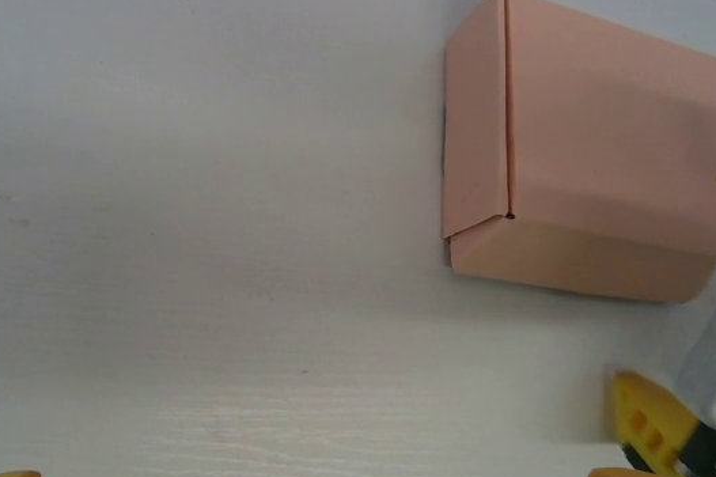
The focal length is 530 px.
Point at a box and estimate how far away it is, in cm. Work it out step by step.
Position in the image: (594, 131)
Edge pixels: (591, 292), (596, 18)
Apparent span = √((596 − 591)² + (292 − 18)²) = 274 px
Actual span ≈ 11.6 cm
Depth = focal length × actual span ÷ apparent span = 530 × 11.6 ÷ 274 = 22.4 cm
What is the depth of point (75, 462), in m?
0.180
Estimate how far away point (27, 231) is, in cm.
18.6
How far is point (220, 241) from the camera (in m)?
0.208
